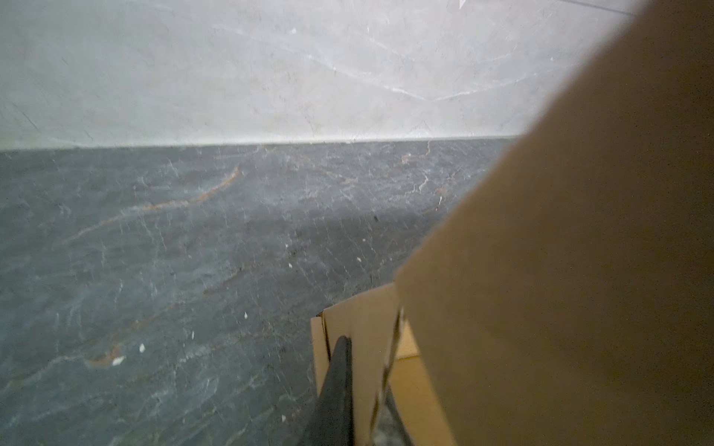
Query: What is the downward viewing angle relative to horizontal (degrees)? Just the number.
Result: 46
